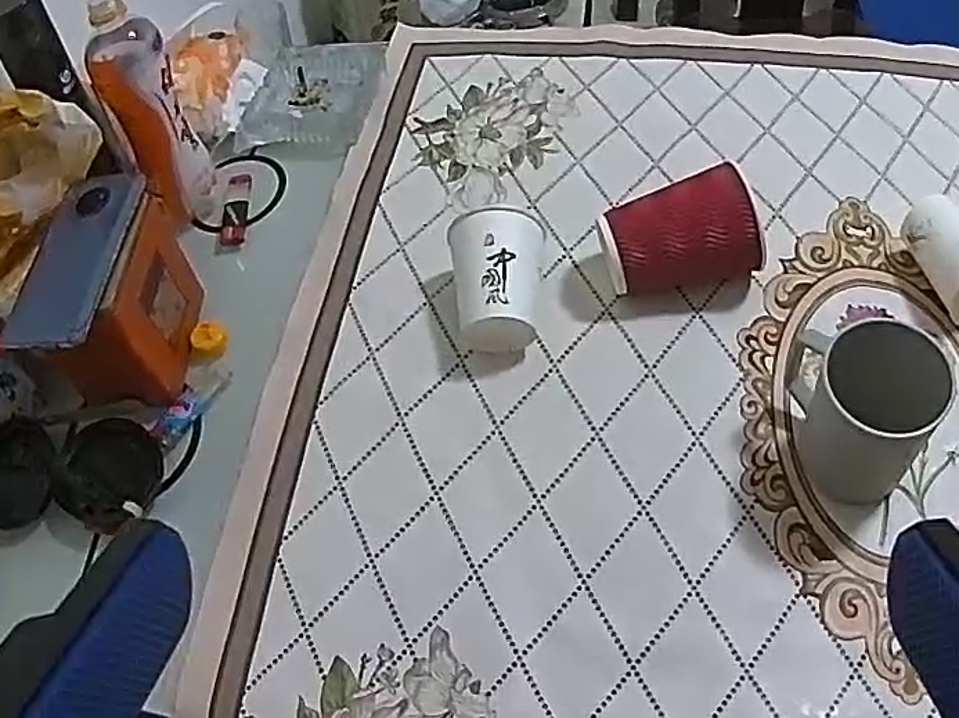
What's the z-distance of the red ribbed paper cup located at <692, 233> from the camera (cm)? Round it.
59 cm

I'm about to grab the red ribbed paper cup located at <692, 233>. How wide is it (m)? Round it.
0.08 m

